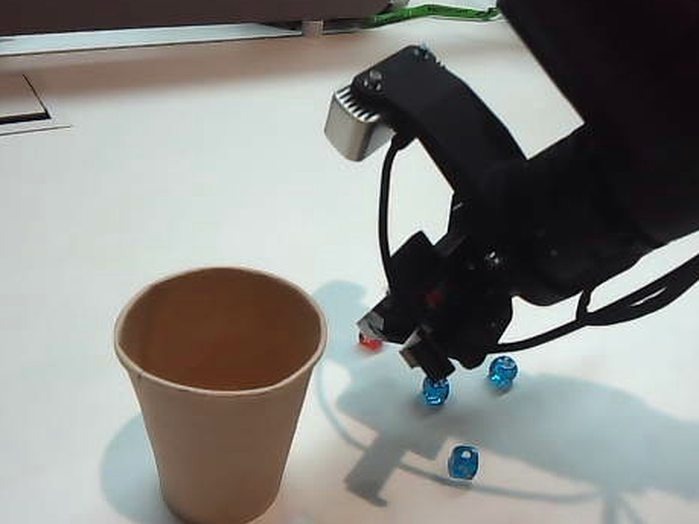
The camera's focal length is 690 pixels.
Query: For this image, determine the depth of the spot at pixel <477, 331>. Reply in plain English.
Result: The distance from the camera to the spot at pixel <477, 331> comes out to 0.276 metres.
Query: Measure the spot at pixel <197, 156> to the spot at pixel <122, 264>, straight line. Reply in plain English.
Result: The vector from the spot at pixel <197, 156> to the spot at pixel <122, 264> has a length of 0.148 metres.
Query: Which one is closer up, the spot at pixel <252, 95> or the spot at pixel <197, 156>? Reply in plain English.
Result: Depth-wise, of the spot at pixel <252, 95> and the spot at pixel <197, 156>, the nearer is the spot at pixel <197, 156>.
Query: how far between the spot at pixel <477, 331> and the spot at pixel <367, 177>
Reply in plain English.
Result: Measured point to point, the spot at pixel <477, 331> and the spot at pixel <367, 177> are 0.299 metres apart.
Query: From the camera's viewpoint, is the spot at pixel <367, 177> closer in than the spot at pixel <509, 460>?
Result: no
